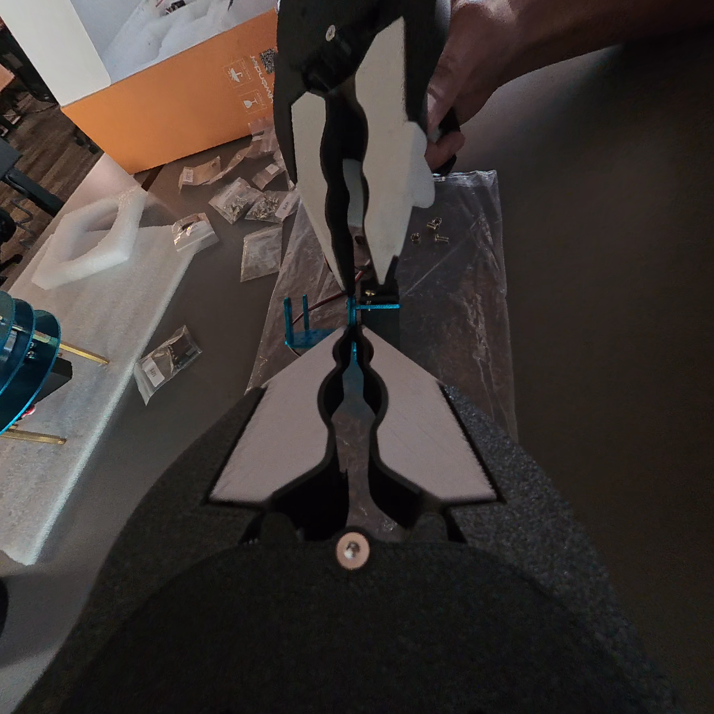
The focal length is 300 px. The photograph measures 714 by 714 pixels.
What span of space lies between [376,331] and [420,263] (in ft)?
0.31

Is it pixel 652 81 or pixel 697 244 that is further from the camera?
pixel 652 81

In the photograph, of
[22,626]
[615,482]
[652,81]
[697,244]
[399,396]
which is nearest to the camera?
[399,396]

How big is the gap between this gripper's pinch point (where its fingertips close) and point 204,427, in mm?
143

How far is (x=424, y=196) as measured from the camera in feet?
0.53

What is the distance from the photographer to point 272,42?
0.29 m

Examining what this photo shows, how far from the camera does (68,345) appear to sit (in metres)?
0.24

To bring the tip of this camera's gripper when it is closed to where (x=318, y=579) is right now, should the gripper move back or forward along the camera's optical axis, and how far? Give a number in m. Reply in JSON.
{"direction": "back", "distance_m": 0.105}

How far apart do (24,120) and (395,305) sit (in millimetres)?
5821

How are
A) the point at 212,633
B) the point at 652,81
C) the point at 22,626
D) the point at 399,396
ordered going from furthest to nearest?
the point at 652,81
the point at 22,626
the point at 399,396
the point at 212,633

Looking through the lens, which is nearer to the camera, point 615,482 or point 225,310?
point 615,482

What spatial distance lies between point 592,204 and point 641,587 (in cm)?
21.4

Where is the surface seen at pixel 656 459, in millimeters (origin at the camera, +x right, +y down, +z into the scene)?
(138, 47, 138)

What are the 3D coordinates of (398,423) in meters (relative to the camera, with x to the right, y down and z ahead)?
(0.011, 0.018, 0.082)

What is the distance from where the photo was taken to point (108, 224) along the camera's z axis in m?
0.38

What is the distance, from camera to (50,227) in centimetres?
43.0

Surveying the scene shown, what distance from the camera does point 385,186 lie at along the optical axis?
0.13 metres

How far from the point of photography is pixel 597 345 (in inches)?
6.49

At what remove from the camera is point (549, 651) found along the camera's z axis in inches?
1.62

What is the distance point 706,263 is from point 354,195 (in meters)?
0.20

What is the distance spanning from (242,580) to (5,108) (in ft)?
20.65

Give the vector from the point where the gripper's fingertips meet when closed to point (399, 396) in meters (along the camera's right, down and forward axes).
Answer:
(0.013, 0.027, -0.061)

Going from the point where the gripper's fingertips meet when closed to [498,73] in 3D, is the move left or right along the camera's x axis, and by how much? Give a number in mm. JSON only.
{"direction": "right", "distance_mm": 95}

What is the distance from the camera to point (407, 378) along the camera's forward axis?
9.8 cm

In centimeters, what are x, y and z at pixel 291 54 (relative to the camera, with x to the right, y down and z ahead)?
(-3.3, -15.1, 14.9)

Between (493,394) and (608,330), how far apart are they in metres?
0.07

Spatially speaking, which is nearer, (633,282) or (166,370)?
(633,282)
